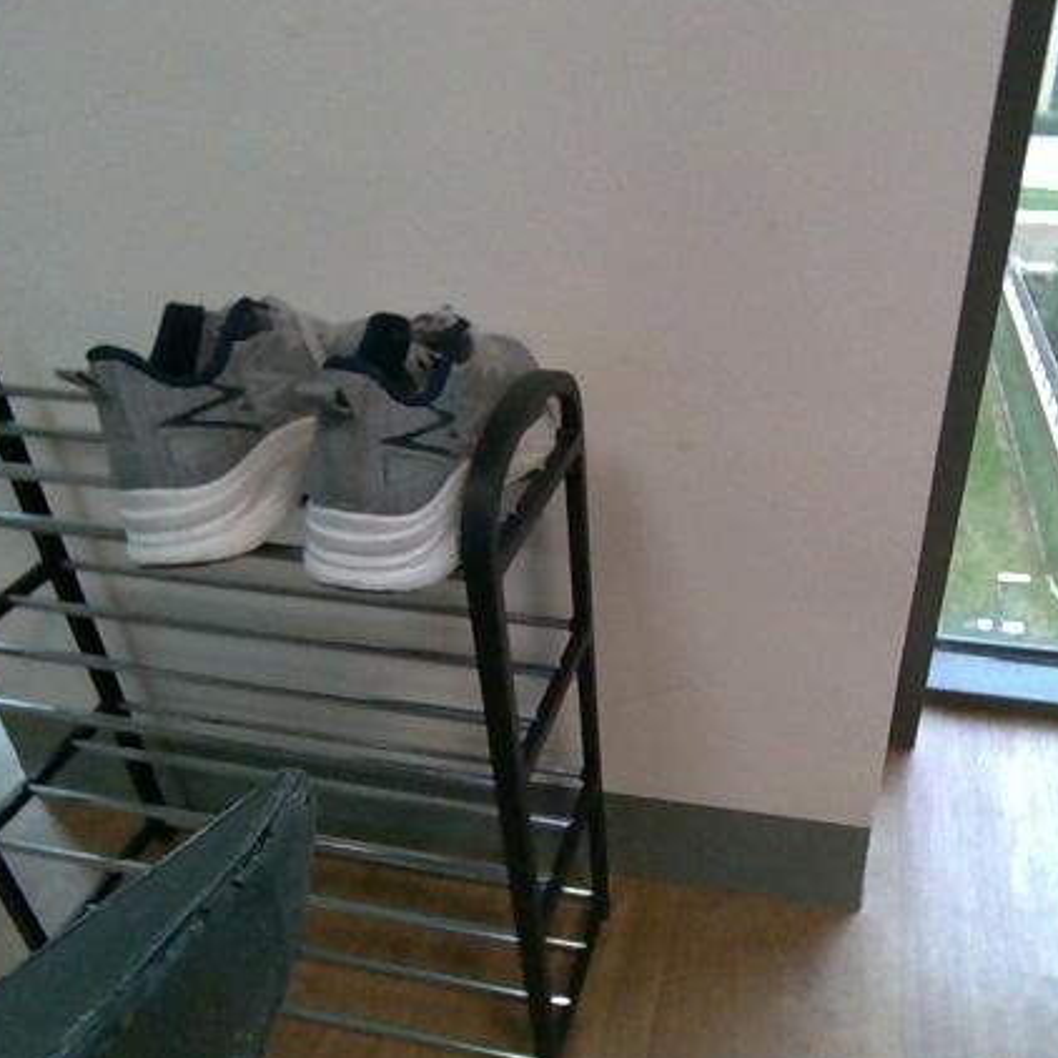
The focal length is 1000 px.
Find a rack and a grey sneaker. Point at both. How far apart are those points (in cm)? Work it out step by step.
Rack: pixel (149, 695), depth ≈ 90.0 cm
Grey sneaker: pixel (404, 402), depth ≈ 51.1 cm
Gap in the image plane ≈ 38.1 cm
Depth gap = 90.0 - 51.1 = 38.9 cm
Straight-line distance = √(gap in the image plane² + depth gap²) = √(38.1² + 38.9²) = 54.5 cm
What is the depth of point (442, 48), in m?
0.551
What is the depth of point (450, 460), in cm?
52.8
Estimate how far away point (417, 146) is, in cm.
57.9
